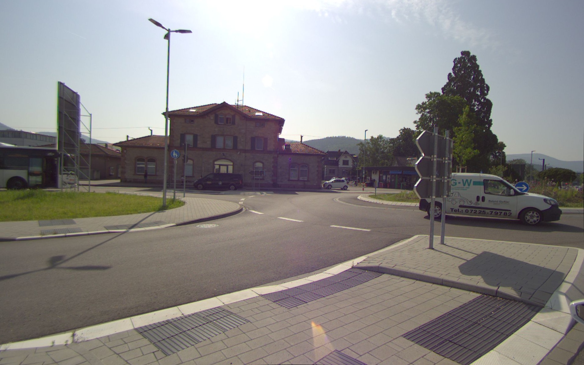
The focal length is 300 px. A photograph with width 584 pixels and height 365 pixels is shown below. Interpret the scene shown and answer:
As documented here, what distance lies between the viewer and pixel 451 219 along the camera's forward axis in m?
11.3

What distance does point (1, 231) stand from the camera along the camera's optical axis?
25.3ft

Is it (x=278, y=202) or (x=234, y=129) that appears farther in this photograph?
(x=234, y=129)

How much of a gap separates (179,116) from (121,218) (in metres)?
31.0

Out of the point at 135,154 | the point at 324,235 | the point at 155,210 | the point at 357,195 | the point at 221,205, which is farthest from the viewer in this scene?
the point at 135,154

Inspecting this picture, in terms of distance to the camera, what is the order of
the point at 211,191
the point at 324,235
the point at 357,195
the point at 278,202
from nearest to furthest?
the point at 324,235
the point at 278,202
the point at 357,195
the point at 211,191

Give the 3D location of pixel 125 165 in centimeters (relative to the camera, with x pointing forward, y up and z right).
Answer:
(3815, 236, -2149)

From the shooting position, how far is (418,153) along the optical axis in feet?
19.8

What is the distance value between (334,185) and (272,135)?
1134cm

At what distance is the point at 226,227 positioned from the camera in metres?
8.98

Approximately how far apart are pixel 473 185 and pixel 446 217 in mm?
1625

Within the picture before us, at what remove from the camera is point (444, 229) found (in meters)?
9.02

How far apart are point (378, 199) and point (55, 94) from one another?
63.9 feet

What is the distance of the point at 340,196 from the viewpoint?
22.2m

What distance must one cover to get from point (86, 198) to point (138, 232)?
7282mm

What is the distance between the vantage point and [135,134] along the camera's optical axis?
39511 mm

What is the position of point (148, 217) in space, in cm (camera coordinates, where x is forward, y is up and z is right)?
(1038, -110, -506)

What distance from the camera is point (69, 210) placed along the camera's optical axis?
10995mm

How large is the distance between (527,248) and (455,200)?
605cm

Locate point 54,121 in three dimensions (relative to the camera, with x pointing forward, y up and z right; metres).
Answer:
(15.79, 3.22, -12.63)

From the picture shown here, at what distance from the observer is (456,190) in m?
11.9

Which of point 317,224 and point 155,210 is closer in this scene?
point 317,224

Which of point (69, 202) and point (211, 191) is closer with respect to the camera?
point (69, 202)
